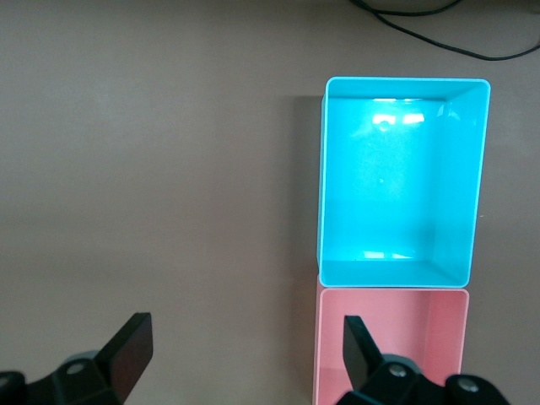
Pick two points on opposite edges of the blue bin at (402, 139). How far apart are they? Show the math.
Real size ≈ 31.8 cm
Edges: (399, 286), (406, 78)
Size in the image = √((406 - 399)² + (286 - 78)²) = 208 px
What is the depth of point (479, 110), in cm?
48.8
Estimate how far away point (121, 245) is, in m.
0.611
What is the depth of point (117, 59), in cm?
56.0
